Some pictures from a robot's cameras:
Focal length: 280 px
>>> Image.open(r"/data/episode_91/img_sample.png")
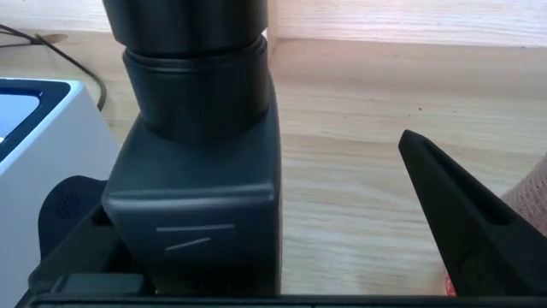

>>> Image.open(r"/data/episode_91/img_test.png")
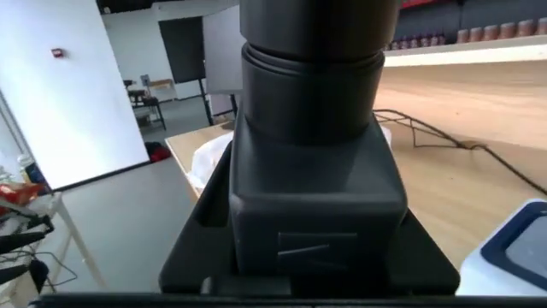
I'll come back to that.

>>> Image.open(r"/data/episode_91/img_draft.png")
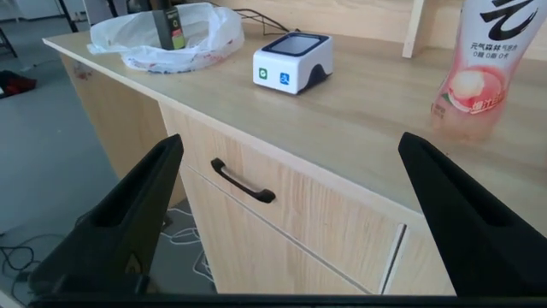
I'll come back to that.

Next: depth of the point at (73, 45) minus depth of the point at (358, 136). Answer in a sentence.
Along the optical axis, the point at (73, 45) is offset behind the point at (358, 136) by 536 millimeters.
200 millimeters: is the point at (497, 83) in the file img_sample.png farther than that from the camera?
Yes.
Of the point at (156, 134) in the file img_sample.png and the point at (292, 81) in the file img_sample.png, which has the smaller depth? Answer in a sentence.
The point at (156, 134) in the file img_sample.png and the point at (292, 81) in the file img_sample.png differ in depth, and the closer of them is the point at (156, 134) in the file img_sample.png.
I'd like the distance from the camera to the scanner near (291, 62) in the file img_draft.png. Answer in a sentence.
From where the picture was taken, the scanner near (291, 62) in the file img_draft.png is about 418 millimeters away.
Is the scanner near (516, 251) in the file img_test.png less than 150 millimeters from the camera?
No.
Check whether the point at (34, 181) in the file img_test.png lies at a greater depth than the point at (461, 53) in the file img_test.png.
Yes.
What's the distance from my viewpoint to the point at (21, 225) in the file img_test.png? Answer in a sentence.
The camera depth at the point at (21, 225) in the file img_test.png is 949 millimeters.
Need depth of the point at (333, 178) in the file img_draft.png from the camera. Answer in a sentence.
The image puts the point at (333, 178) in the file img_draft.png at a depth of 282 millimeters.
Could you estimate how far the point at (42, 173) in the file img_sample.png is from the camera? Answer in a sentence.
The point at (42, 173) in the file img_sample.png appears at a camera distance of 131 millimeters.
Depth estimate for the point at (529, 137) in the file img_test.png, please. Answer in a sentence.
The estimated depth of the point at (529, 137) in the file img_test.png from the camera is 455 millimeters.
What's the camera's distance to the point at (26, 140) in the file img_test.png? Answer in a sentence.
The depth of the point at (26, 140) in the file img_test.png is 2552 millimeters.
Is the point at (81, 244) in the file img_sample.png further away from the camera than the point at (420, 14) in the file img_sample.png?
No.
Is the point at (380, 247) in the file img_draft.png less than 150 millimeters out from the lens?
No.
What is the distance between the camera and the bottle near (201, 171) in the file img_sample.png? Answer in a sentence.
The distance from the camera to the bottle near (201, 171) in the file img_sample.png comes out to 53 millimeters.
